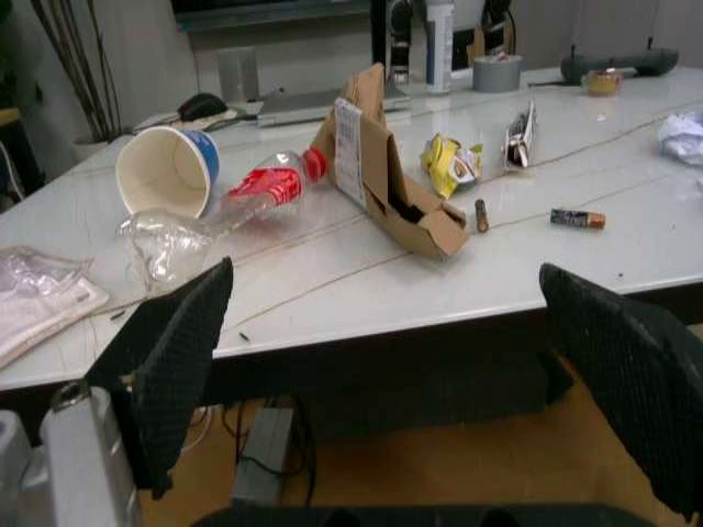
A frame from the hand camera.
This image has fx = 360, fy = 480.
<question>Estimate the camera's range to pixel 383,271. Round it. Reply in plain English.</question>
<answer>By my estimate, pixel 383,271 is 30 centimeters from the camera.</answer>
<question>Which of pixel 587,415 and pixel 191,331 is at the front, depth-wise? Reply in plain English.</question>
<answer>Of the two, pixel 587,415 and pixel 191,331, the one nearest the camera is pixel 191,331.</answer>
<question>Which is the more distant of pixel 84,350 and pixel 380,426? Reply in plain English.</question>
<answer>Between pixel 84,350 and pixel 380,426, the greater distance from the camera belongs to pixel 380,426.</answer>
